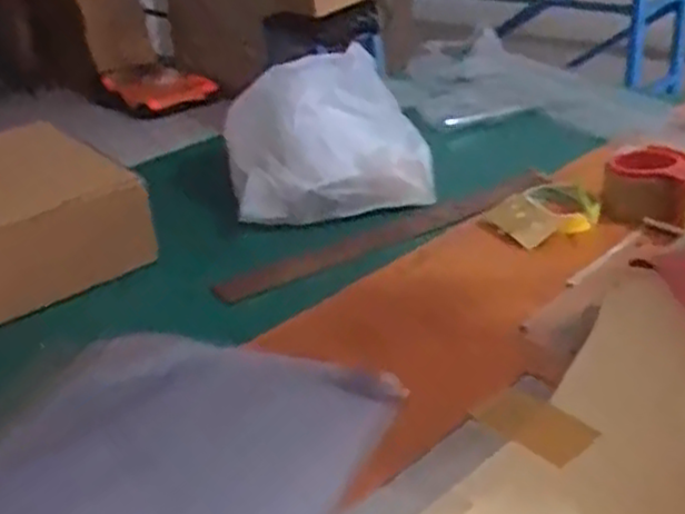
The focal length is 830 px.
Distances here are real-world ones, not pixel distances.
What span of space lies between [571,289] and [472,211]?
20.8 cm

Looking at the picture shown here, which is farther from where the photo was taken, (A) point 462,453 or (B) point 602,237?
(B) point 602,237

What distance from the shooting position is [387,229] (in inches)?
38.31

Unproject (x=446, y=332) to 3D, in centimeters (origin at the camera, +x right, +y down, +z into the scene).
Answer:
(10.0, 7.2, 78.9)

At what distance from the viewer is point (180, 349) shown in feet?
2.536

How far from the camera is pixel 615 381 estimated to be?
2.084 feet

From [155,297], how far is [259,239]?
0.516 ft

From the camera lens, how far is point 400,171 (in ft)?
3.210

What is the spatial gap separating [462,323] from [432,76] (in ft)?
2.695

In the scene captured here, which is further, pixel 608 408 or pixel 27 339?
pixel 27 339

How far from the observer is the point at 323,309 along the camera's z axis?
0.801m

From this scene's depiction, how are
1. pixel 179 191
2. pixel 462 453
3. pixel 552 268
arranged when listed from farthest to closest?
1. pixel 179 191
2. pixel 552 268
3. pixel 462 453

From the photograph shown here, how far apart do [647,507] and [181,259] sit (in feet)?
2.223

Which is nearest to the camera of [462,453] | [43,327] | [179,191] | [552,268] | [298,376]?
[462,453]

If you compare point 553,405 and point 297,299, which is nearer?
point 553,405

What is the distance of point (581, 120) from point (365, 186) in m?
0.458

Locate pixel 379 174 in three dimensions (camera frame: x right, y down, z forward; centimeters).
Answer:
(4.4, -9.8, 97.9)

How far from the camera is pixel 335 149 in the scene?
1.015 meters

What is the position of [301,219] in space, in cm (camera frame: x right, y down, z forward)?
(-4.9, -4.5, 100.5)

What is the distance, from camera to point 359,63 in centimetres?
108.1

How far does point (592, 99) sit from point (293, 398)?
842mm

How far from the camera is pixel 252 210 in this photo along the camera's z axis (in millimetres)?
999

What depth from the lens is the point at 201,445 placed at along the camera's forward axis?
2.464ft
